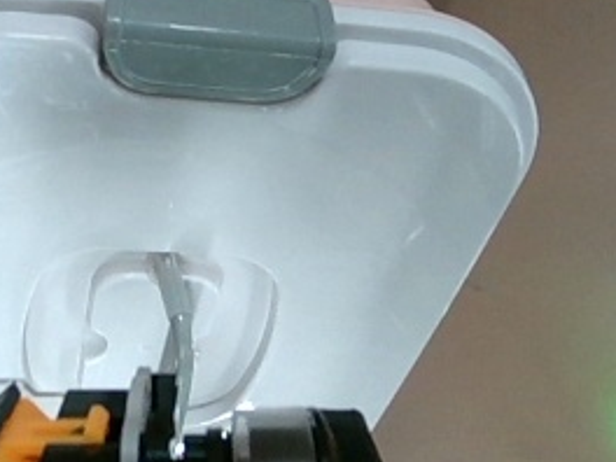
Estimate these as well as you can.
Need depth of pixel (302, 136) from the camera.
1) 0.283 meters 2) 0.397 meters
1)
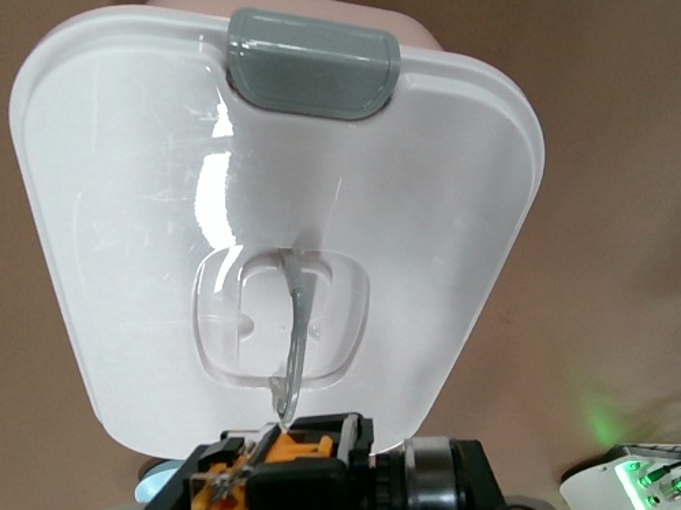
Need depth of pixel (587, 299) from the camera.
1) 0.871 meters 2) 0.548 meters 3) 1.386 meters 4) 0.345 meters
2)
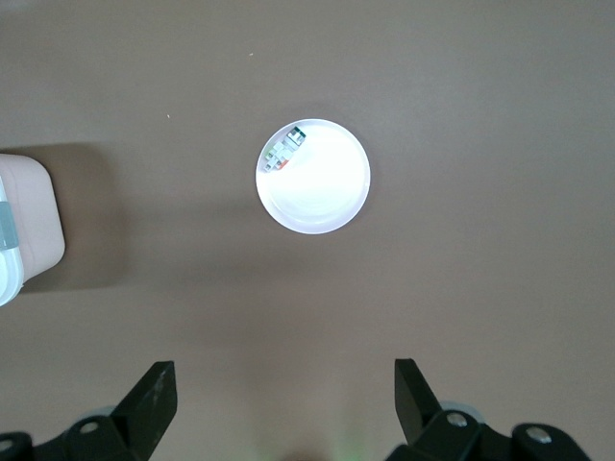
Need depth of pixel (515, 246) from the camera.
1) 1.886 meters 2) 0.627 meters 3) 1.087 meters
2)
